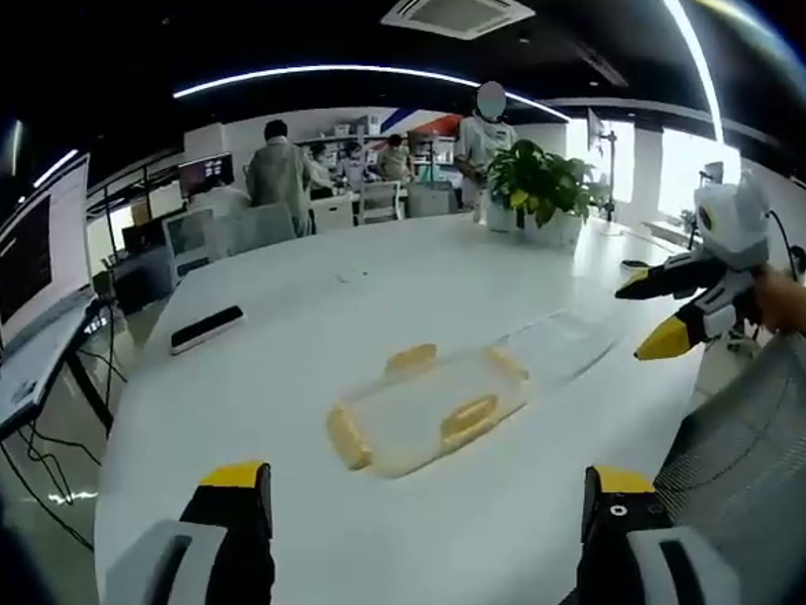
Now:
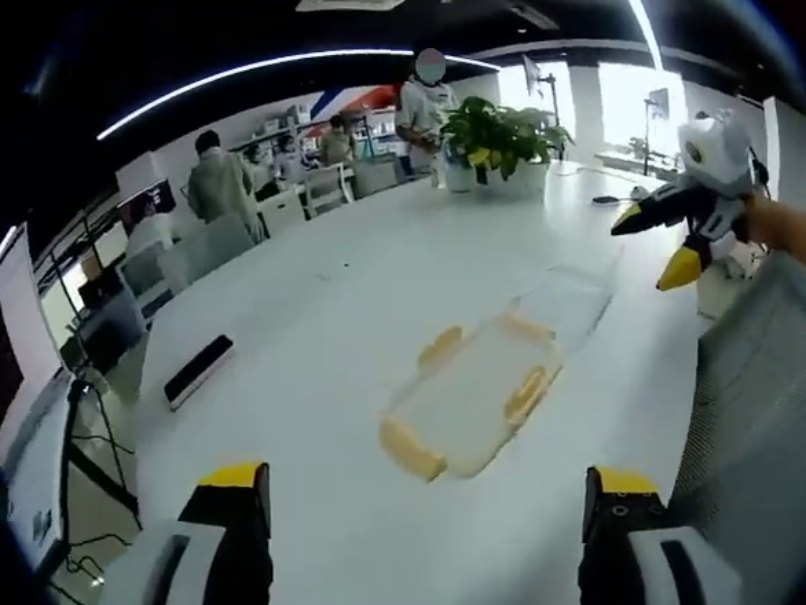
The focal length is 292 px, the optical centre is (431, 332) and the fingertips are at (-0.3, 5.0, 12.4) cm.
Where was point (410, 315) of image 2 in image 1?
[401, 328]
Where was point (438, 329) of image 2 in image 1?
[420, 345]
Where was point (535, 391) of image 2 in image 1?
[482, 419]
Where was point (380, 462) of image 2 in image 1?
[318, 441]
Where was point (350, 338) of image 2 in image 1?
[341, 335]
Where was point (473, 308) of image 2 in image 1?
[462, 335]
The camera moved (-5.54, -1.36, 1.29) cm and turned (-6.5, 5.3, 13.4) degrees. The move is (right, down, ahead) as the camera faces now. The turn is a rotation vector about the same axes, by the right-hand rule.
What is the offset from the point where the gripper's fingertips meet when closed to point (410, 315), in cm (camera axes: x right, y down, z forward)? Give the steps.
Same point in image 1: (401, 328)
Lens distortion: small
With the camera's turn undone = (401, 328) rotated by (6.5, -5.3, -13.4) degrees = (369, 305)
Shift in x = 369 − 410 = -41 px
Pixels from centre = 369 − 431 = -62 px
Depth = (focal length × move right − pixels from centre × move ahead) / shift = (292 × (-5.54) − (-62) × 1.29) / (-41) = (-1617.68 − (-79.98)) / (-41) = -1537.7 / (-41) = 37.5 cm
Right of the camera = (x − centre x) × depth / focal length = (410 − 431) × 37.5 / 292 = -2.7 cm
Down from the camera = (y − centre y) × depth / focal length = (315 − 332) × 37.5 / 292 = -2.2 cm
From the fingertips = (right, down, depth) − fingertips = (-2.7, -2.2, 37.5) − (-0.3, 5.0, 12.4) = (-2.4, -7.2, 25.1) cm
Would the fingertips close on that exact spot? no
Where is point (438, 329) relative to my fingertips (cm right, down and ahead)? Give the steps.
Same point in image 1: (420, 345)
Lens distortion: small
With the camera's turn undone = (420, 345) rotated by (6.5, -5.3, -13.4) degrees = (392, 317)
Shift in x = 392 − 438 = -46 px
Pixels from centre = 392 − 431 = -39 px
Depth = (focal length × move right − pixels from centre × move ahead) / shift = (292 × (-5.54) − (-39) × 1.29) / (-46) = (-1617.68 − (-50.31)) / (-46) = -1567.37 / (-46) = 34.1 cm
Right of the camera = (x − centre x) × depth / focal length = (438 − 431) × 34.1 / 292 = 0.8 cm
Down from the camera = (y − centre y) × depth / focal length = (329 − 332) × 34.1 / 292 = -0.4 cm
From the fingertips = (right, down, depth) − fingertips = (0.8, -0.4, 34.1) − (-0.3, 5.0, 12.4) = (1.1, -5.4, 21.7) cm
Would the fingertips close on that exact spot? no
